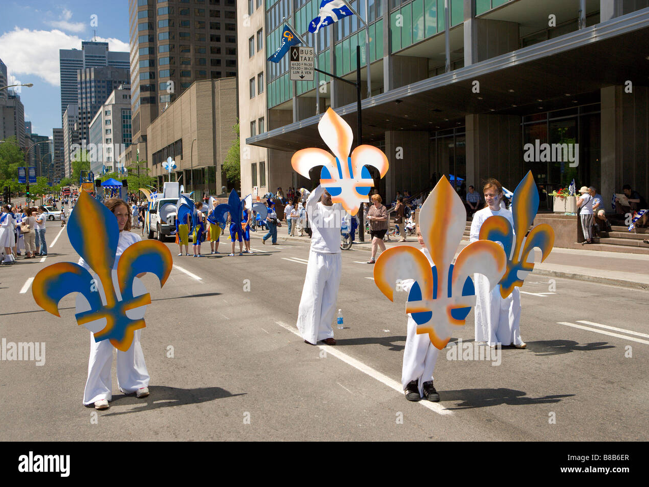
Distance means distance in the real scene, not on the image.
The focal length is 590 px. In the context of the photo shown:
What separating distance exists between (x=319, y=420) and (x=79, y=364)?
3.39 meters

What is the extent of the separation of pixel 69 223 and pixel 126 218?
27.1 inches

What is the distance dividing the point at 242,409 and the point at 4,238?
58.2 ft

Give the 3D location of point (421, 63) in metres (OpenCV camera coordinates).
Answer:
(5.39, -9.98, 32.51)

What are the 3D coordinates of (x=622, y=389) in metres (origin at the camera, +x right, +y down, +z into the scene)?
(2.81, 1.38, 5.53)

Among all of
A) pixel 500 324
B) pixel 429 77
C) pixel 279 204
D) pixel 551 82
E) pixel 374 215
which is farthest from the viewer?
pixel 279 204

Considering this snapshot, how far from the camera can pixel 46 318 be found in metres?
9.74

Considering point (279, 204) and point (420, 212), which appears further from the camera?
point (279, 204)

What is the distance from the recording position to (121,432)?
15.2 feet

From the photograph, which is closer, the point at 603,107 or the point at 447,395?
the point at 447,395

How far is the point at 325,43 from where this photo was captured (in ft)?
127

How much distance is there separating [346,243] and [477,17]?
1169 cm

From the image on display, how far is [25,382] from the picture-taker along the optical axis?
607cm

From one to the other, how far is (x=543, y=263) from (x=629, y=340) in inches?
337

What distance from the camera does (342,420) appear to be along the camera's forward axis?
15.7ft

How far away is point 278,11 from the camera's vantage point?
4659 cm

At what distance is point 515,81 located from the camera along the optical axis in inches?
868

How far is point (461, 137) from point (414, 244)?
1412 centimetres

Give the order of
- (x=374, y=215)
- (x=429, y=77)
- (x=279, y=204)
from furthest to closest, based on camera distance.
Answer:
(x=279, y=204)
(x=429, y=77)
(x=374, y=215)

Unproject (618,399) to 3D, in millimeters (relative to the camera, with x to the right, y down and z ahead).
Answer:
(2632, 1394, 5257)

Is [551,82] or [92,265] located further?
[551,82]

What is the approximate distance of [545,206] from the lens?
95.7ft

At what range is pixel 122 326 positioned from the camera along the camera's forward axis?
5.25 metres
